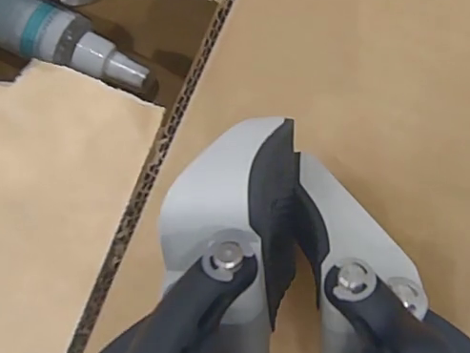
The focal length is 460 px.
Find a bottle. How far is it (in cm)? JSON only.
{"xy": [13, 18], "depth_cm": 25.6}
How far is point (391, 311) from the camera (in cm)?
8.0
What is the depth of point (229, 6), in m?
0.17
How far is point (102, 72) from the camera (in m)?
0.28
